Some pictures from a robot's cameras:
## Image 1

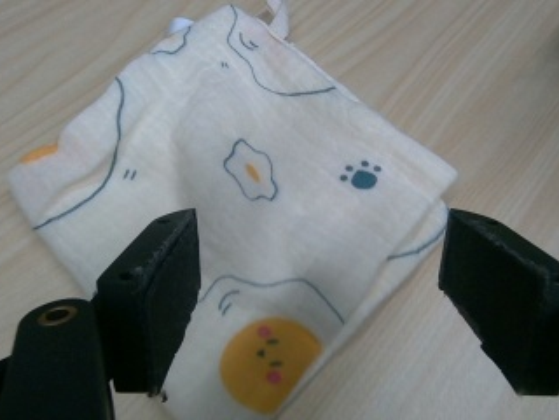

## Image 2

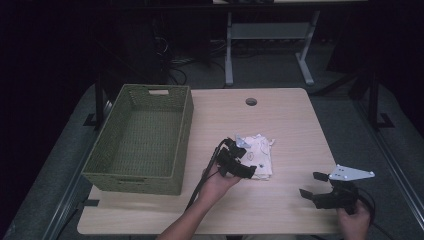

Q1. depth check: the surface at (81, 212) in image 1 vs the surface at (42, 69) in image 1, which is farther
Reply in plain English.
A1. Comparing the surface at (81, 212) in image 1 with the surface at (42, 69) in image 1, the object at greater depth is the surface at (42, 69) in image 1.

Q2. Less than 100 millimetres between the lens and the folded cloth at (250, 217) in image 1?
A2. no

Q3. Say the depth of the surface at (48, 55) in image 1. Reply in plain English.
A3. The surface at (48, 55) in image 1 is at a depth of 205 millimetres.

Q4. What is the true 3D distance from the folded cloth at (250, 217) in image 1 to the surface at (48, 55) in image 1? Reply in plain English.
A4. The folded cloth at (250, 217) in image 1 and the surface at (48, 55) in image 1 sit about 150 millimetres from each other.

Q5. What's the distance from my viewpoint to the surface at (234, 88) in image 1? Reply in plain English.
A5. Relative to the camera, the surface at (234, 88) in image 1 sits at a depth of 178 millimetres.

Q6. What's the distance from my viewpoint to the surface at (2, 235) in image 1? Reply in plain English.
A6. The surface at (2, 235) in image 1 has a depth from the camera of 162 millimetres.

